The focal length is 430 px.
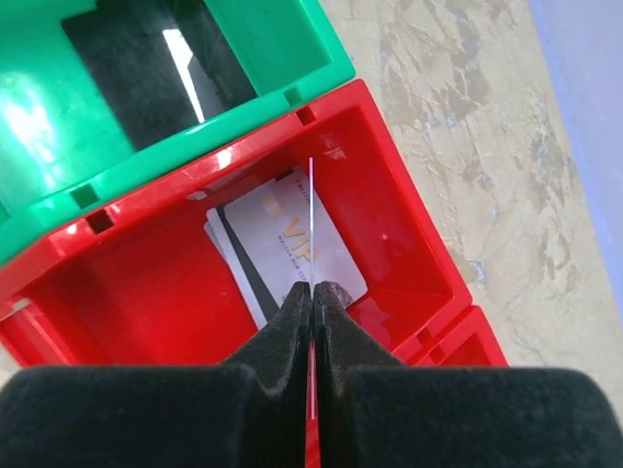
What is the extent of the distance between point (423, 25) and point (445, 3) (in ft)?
0.101

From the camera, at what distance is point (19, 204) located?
0.200 metres

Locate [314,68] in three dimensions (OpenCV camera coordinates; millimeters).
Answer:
(1, -75, 197)

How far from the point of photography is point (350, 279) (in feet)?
0.848

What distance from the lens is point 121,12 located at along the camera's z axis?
0.734 ft

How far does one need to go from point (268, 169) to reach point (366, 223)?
61 millimetres

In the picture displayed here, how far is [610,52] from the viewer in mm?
328

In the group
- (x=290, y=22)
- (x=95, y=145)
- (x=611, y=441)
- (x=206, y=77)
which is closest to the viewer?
(x=611, y=441)

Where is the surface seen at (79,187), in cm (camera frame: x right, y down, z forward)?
(-7.7, -1.5, 14.3)

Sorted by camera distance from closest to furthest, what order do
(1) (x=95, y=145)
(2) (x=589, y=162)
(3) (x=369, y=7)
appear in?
(1) (x=95, y=145) → (3) (x=369, y=7) → (2) (x=589, y=162)

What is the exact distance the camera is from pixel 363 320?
9.51 inches

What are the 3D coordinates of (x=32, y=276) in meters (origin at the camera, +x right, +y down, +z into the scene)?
(-0.096, 0.015, 0.147)

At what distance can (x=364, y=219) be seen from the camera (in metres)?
0.230

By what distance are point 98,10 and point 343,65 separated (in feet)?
0.434

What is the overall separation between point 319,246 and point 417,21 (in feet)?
0.605

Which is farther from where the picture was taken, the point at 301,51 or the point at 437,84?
the point at 437,84

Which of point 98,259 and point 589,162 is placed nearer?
point 98,259

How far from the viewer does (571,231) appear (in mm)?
359

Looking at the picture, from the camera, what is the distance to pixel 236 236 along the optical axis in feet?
0.767

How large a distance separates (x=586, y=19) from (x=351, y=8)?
7.67 inches

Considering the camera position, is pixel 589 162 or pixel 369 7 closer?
pixel 369 7

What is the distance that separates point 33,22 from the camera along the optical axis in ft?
0.684

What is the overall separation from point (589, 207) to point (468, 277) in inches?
5.97
